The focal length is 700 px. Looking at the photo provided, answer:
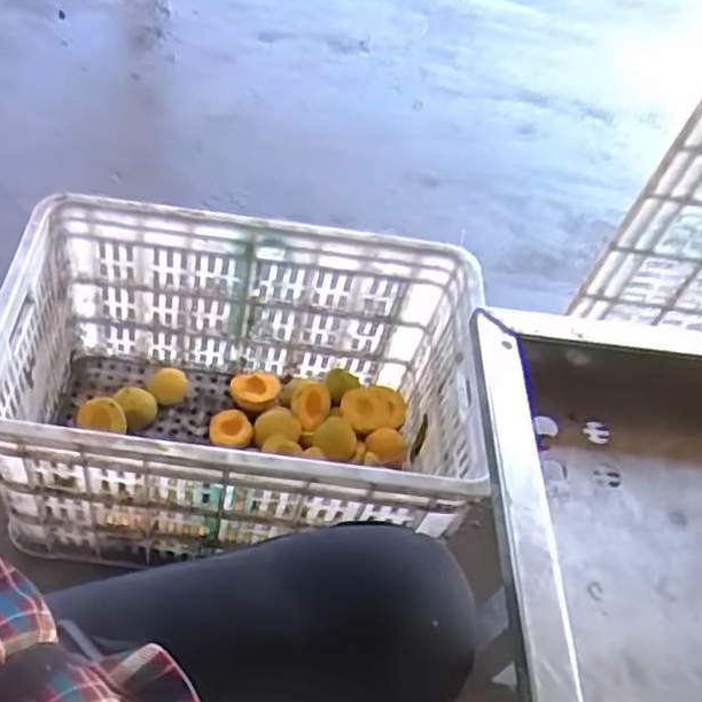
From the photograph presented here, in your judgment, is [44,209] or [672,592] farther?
[44,209]

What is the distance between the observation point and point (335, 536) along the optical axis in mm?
406

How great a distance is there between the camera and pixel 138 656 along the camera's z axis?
30.7 centimetres

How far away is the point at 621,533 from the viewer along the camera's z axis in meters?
0.524

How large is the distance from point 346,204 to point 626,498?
1099 millimetres

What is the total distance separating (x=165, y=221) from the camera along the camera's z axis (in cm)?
87.1

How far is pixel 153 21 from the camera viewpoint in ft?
5.366

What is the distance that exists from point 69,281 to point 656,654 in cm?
78.9

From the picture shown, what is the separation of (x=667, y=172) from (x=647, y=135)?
0.823 metres

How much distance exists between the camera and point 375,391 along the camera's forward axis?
103.1cm

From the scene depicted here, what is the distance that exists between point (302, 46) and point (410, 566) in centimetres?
155.0

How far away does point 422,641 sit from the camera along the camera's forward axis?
39.0 cm

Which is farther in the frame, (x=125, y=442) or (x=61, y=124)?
(x=61, y=124)

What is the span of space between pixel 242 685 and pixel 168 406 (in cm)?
65.6

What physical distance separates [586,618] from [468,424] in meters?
0.341

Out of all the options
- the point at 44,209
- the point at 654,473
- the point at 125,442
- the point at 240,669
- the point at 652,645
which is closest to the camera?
the point at 240,669

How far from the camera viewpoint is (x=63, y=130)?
145.0cm

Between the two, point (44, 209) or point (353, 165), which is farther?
point (353, 165)

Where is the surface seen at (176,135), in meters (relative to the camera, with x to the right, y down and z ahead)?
(-0.364, -0.431, 1.469)

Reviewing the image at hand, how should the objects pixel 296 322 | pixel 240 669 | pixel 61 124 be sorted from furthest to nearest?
pixel 61 124 > pixel 296 322 > pixel 240 669

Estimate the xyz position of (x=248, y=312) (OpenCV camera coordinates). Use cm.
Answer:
(-14.7, -5.1, 98.6)

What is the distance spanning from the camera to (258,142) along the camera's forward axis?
1.543 metres

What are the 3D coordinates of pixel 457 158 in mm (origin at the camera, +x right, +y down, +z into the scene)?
(188, -360, 1504)
